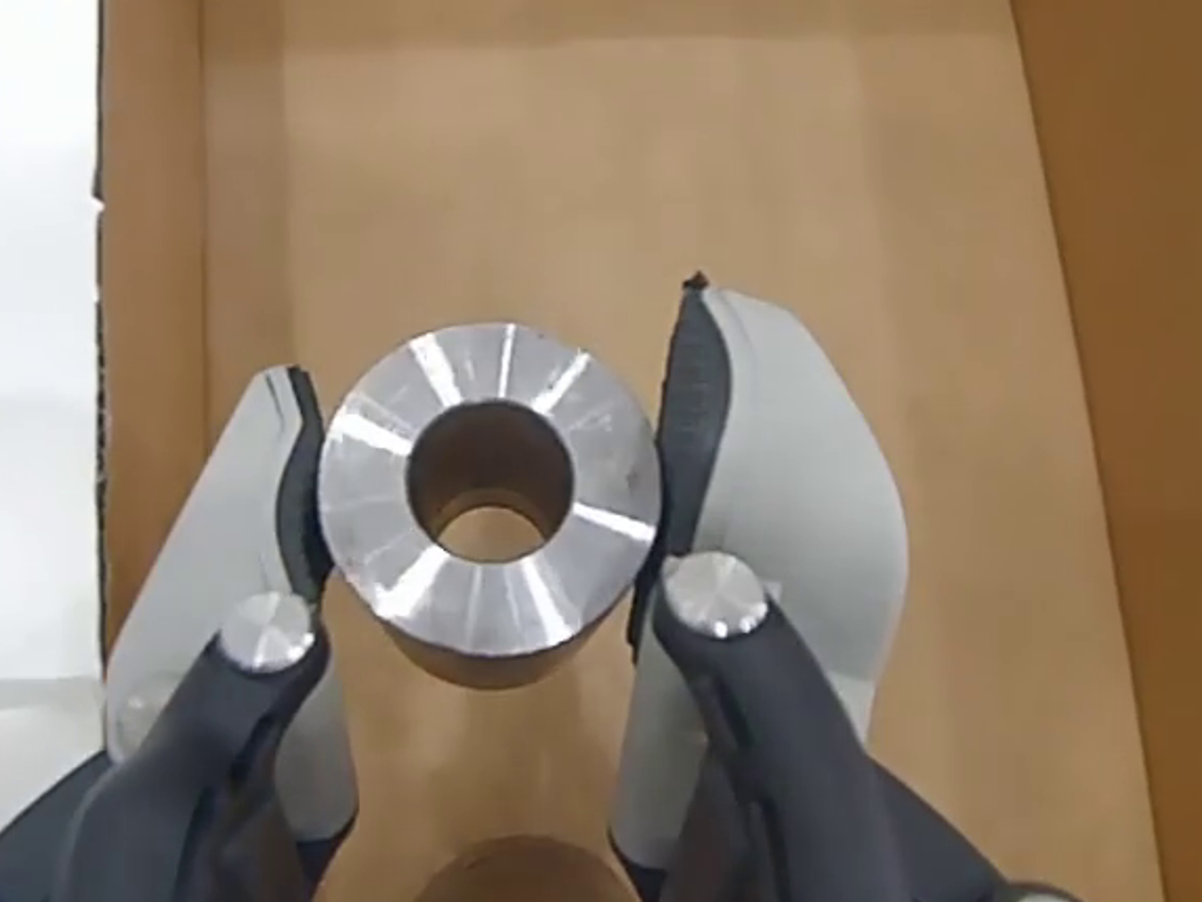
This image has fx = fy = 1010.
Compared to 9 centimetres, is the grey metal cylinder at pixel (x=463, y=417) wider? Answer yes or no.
no
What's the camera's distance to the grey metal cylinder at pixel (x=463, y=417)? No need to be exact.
around 11 centimetres
